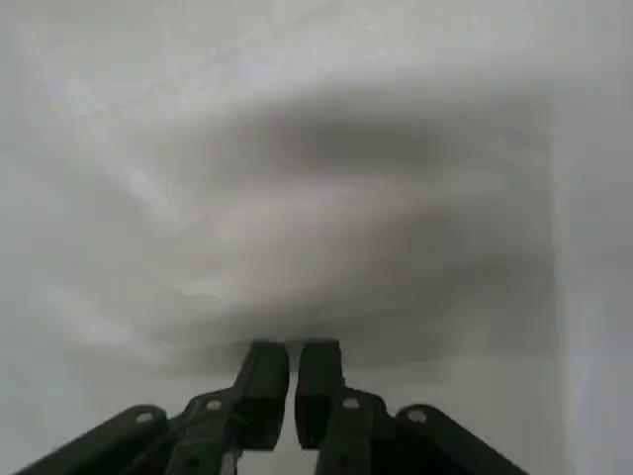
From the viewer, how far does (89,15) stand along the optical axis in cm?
13.4

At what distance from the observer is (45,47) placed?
0.139 m

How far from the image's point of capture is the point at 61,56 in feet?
0.457

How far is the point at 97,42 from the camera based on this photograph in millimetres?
136

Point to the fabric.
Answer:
(316,147)
